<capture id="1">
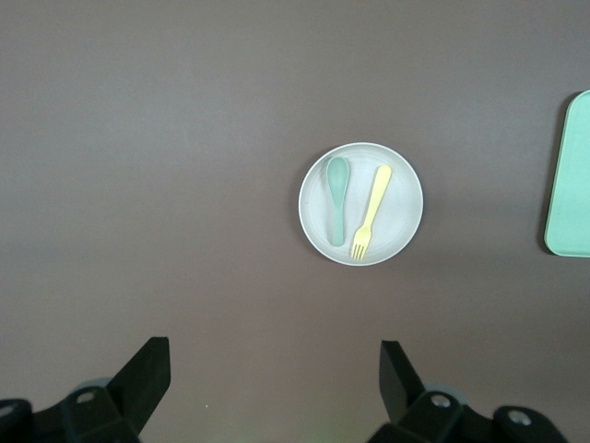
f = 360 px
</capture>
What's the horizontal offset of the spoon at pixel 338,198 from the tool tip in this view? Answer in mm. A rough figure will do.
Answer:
76 mm right
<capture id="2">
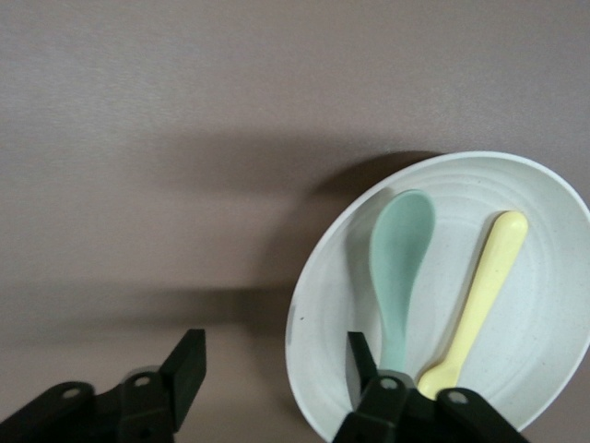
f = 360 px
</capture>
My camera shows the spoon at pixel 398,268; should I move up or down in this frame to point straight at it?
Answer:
up
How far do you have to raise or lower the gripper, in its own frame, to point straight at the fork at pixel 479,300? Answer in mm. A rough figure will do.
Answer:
11 mm up
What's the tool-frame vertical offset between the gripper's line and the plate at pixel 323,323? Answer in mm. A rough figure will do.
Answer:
1 mm up
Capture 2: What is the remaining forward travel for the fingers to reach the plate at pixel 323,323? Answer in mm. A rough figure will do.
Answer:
approximately 45 mm
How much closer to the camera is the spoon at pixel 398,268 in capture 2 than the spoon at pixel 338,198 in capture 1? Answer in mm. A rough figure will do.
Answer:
385 mm
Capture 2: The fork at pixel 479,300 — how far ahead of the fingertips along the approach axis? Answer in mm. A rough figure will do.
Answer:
approximately 57 mm
